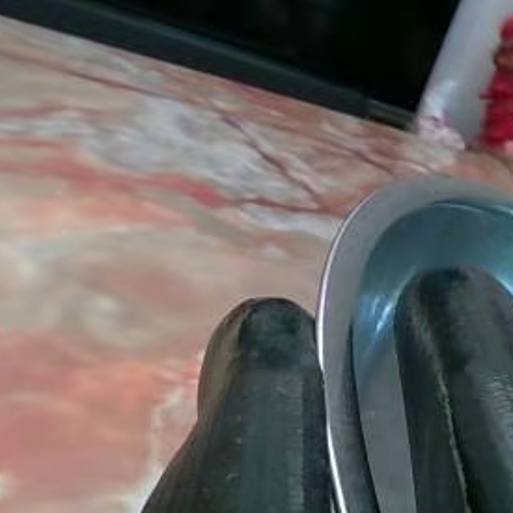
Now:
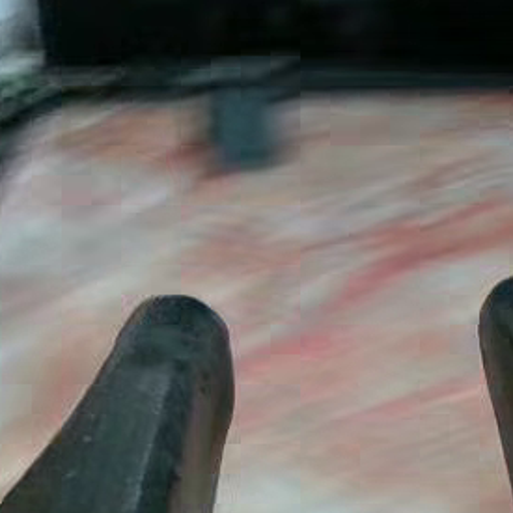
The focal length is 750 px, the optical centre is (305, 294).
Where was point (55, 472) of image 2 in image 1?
on the gripper
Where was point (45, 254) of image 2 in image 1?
out of view
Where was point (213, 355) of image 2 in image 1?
on the gripper
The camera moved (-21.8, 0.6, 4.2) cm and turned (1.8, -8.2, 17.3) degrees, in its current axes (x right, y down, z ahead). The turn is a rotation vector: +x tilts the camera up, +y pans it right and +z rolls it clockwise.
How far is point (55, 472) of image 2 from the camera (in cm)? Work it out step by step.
In image 1: it moves with the camera, so can't triangulate
Depth by eye ≈ 6.5 cm
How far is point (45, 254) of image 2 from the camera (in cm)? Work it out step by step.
In image 1: out of view, so can't triangulate
Depth by eye ≈ 52.3 cm
